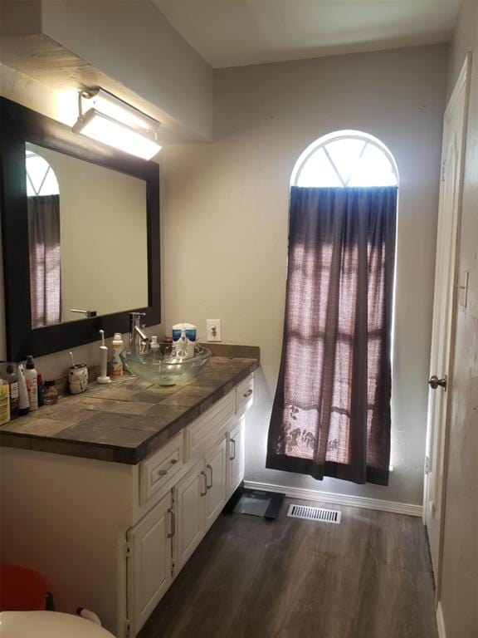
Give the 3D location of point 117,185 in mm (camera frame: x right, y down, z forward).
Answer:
(-614, -672, 2486)

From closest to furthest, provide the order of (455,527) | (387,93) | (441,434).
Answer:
(455,527) < (441,434) < (387,93)

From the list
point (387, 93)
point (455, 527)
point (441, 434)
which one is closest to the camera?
point (455, 527)

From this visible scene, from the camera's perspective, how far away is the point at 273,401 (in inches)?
113

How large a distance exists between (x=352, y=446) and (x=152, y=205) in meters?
1.75

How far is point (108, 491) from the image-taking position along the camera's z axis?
1614 millimetres

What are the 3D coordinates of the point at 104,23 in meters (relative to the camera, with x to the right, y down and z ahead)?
(-0.49, -1.08, 1.80)

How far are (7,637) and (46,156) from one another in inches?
64.3

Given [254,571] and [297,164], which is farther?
[297,164]

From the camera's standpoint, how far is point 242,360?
284 centimetres

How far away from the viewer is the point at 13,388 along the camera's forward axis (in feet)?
5.85

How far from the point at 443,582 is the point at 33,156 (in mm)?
2259

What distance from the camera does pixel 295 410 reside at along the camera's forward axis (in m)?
2.80

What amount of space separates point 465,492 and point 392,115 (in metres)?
1.92

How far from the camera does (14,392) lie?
5.85 feet

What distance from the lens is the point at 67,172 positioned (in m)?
2.10

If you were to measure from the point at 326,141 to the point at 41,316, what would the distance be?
1.79m

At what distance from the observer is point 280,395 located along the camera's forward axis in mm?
2812

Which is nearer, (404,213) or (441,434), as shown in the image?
(441,434)

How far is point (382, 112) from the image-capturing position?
8.45ft

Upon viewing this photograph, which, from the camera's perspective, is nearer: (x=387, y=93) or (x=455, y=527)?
(x=455, y=527)

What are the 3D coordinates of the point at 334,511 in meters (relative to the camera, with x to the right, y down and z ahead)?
(0.53, 1.08, 2.76)

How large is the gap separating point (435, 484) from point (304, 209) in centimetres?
152
